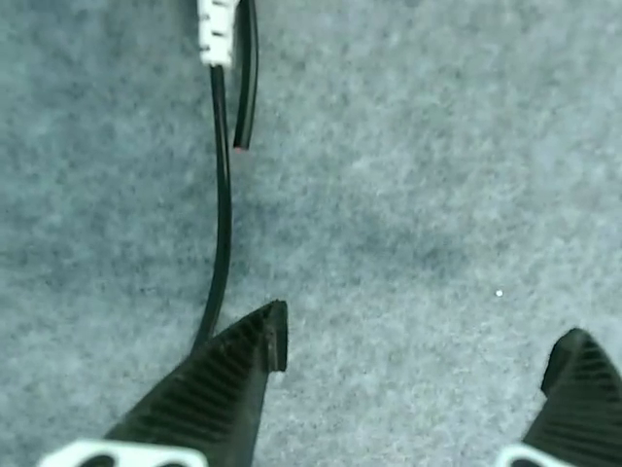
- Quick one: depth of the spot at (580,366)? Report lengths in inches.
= 3.8
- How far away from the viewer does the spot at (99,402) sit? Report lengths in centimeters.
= 14.2
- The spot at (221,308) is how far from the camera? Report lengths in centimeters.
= 13.9
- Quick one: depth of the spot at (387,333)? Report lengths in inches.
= 5.6
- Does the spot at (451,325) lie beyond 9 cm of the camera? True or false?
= True.
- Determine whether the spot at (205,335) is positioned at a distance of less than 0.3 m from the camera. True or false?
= True.
